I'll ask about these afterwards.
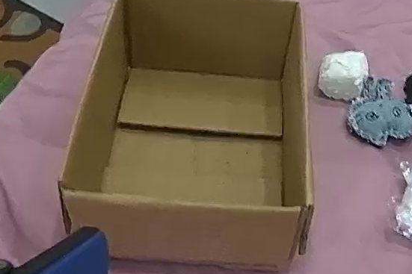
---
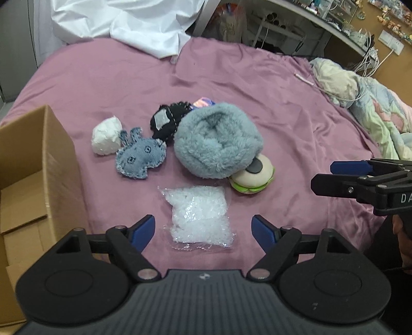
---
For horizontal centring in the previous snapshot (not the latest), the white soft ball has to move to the left.
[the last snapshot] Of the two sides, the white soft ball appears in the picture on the left.
